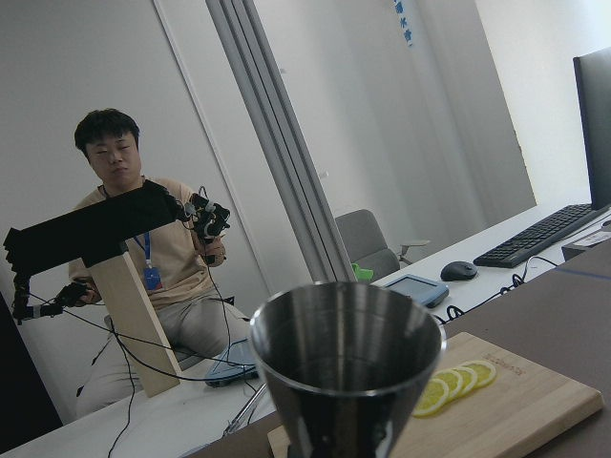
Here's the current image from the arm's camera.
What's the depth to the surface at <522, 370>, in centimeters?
53
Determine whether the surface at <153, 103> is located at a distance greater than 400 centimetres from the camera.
No.
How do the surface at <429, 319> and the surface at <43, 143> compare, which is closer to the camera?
surface at <429, 319>
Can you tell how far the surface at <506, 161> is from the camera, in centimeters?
241
